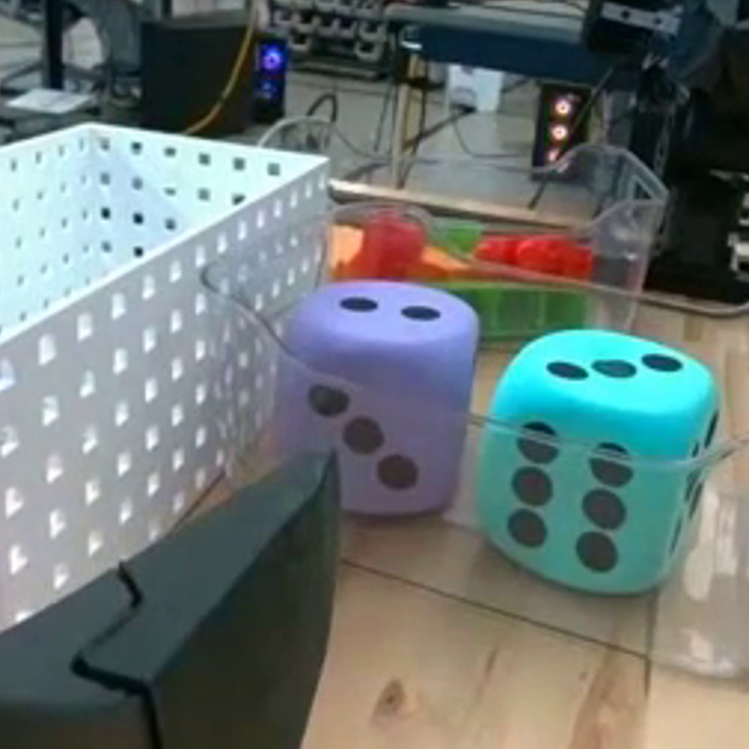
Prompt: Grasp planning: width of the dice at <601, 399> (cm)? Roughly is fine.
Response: ~8 cm

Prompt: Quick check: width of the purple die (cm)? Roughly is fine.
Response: ~8 cm

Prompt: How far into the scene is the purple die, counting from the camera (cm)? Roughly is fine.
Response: ~39 cm

